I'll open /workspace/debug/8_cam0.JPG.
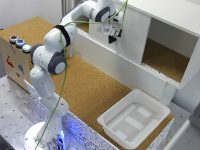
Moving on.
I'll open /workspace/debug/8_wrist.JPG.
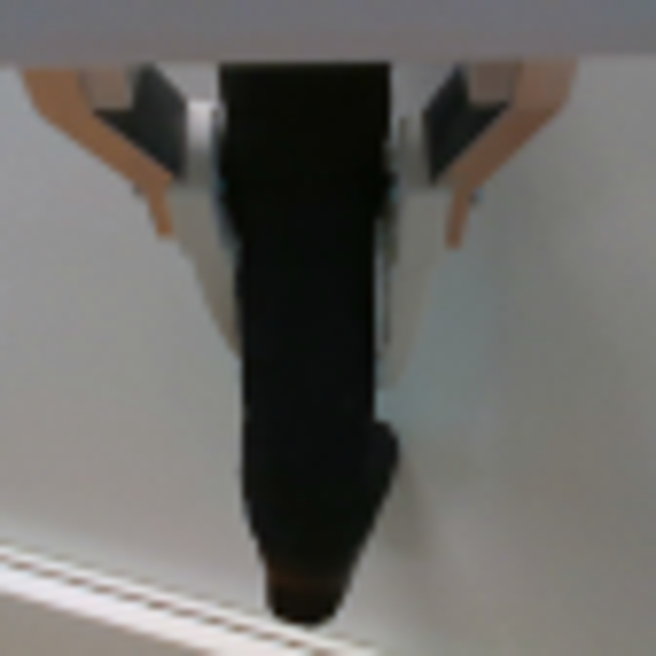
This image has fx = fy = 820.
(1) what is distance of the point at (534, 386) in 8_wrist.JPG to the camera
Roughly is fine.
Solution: 28 centimeters
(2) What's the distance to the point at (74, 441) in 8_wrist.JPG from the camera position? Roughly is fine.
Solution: 32 centimeters
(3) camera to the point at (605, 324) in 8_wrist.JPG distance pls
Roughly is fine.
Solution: 26 centimeters
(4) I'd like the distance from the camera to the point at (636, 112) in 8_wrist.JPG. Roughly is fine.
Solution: 24 centimeters
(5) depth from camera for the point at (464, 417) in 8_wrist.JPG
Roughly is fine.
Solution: 29 centimeters
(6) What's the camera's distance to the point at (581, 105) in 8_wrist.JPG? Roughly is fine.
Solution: 24 centimeters
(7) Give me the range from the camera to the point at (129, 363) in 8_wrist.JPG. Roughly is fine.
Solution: 31 centimeters
